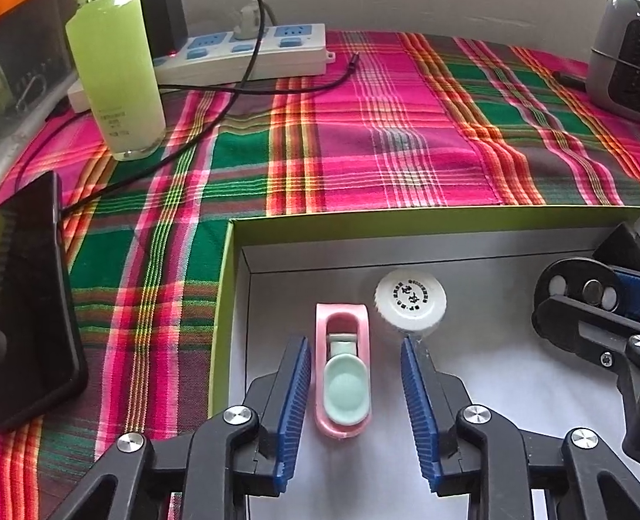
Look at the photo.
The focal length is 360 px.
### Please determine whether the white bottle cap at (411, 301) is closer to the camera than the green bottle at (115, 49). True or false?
true

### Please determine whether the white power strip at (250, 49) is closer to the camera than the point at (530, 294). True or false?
false

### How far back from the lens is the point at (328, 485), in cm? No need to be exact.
11 centimetres

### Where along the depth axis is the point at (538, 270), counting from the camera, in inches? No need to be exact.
6 inches

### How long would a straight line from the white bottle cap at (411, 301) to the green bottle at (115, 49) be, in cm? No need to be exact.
21 centimetres

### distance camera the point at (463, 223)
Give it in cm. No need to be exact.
14 centimetres

